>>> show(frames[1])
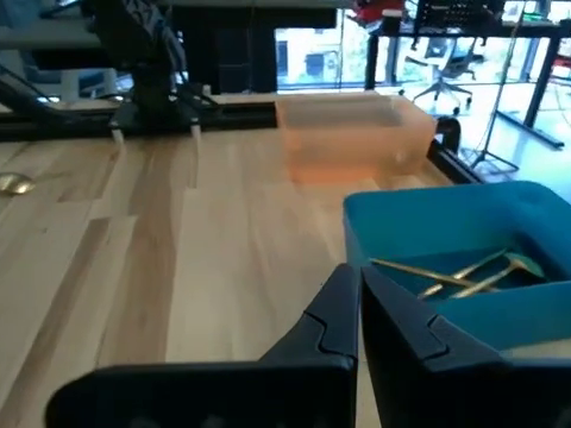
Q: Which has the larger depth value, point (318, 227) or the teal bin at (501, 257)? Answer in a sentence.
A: The more distant is point (318, 227).
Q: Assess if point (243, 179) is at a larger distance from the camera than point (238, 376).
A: Yes.
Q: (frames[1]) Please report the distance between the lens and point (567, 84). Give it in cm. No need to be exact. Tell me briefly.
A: Approximately 331 centimetres.
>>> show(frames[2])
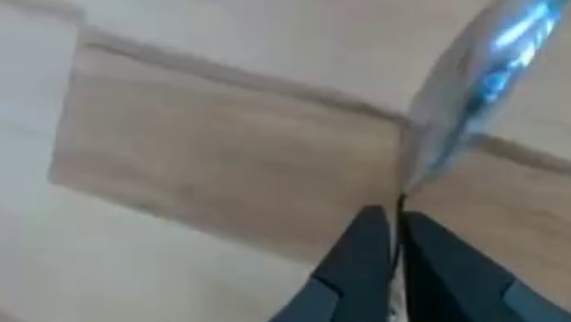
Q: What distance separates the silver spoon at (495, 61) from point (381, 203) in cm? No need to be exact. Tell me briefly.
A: About 4 centimetres, straight-line.
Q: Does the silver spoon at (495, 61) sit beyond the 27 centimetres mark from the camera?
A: No.
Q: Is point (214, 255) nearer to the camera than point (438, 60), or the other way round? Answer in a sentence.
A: Point (438, 60) is nearer.
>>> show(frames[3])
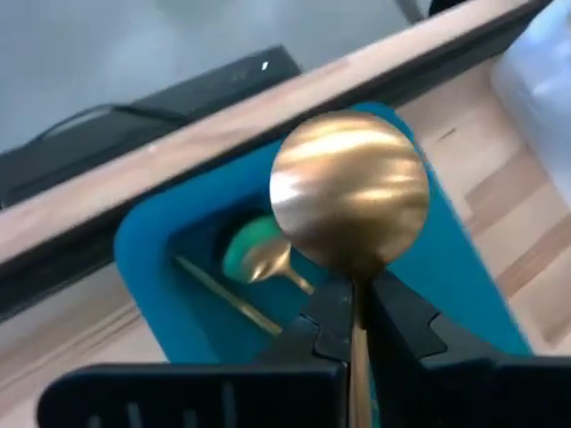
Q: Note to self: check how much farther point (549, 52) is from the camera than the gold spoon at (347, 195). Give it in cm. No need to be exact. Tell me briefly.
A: 12 centimetres behind.
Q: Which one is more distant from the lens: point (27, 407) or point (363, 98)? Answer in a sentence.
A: Point (363, 98) is farther.
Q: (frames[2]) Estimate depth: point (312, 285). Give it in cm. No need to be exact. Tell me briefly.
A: Roughly 7 centimetres from the viewpoint.
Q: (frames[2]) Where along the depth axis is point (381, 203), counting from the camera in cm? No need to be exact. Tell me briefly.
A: Maybe 13 centimetres.
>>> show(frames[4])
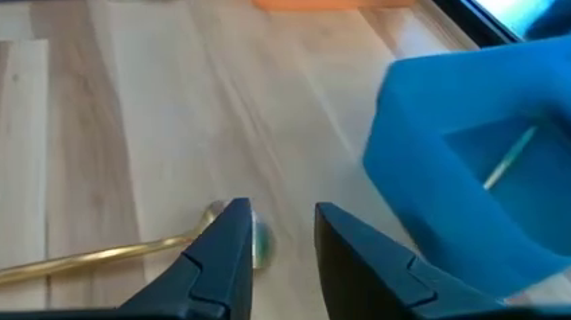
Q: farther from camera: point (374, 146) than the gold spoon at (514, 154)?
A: No.
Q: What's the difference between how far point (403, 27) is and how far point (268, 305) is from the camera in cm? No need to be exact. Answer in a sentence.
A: That's about 20 centimetres.
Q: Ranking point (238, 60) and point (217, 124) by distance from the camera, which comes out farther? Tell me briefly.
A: Probably point (238, 60).
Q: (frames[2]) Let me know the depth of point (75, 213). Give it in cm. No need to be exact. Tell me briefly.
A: Close to 14 centimetres.
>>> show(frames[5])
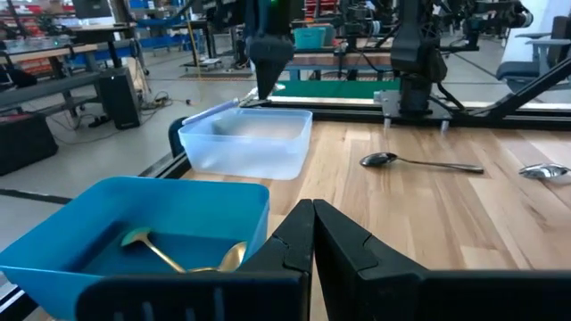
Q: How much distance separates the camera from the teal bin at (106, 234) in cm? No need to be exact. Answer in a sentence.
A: The teal bin at (106, 234) sits about 31 centimetres away.
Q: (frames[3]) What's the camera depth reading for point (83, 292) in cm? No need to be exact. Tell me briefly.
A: Around 19 centimetres.
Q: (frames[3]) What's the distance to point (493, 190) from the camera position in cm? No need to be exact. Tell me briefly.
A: 24 centimetres, roughly.
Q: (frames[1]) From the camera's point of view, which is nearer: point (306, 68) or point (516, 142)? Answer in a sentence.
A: Point (516, 142) is closer to the camera.
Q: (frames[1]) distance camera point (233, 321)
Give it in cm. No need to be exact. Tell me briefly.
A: About 29 centimetres.
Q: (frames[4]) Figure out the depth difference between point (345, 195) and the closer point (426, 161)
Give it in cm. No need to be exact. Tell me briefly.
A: 4 centimetres behind.
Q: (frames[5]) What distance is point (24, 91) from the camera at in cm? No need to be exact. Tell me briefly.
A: About 258 centimetres.
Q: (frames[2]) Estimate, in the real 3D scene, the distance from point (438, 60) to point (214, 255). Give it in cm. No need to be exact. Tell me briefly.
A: roughly 7 centimetres
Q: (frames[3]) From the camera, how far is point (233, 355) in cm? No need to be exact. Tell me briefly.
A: Maybe 20 centimetres.
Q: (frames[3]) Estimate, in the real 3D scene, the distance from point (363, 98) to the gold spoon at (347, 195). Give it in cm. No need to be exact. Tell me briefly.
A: Somewhere around 16 centimetres.
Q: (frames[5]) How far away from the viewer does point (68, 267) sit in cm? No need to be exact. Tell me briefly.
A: Roughly 26 centimetres.
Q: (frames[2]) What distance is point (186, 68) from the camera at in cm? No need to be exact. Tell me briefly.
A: Looks like 13 centimetres.
